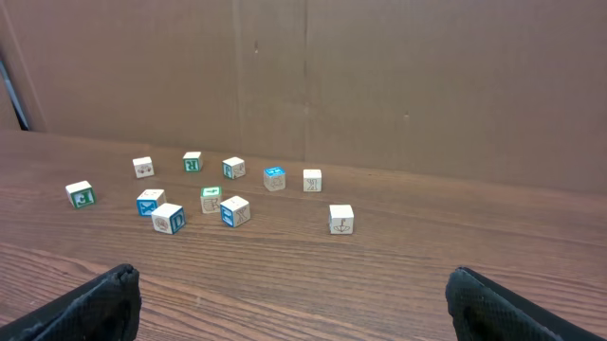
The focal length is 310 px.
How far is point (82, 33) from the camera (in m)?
0.717
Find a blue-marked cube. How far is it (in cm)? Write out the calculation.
Pixel: (153, 198)
Opposite edges: (137, 202), (163, 202)
Size in the image = 163 - 137 = 26 px
Real size ≈ 3.8 cm
Depth = focal length × real size / size in the image = 310 × 3.8 / 26 = 45.3 cm
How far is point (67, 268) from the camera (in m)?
0.363
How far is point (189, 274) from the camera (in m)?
0.356
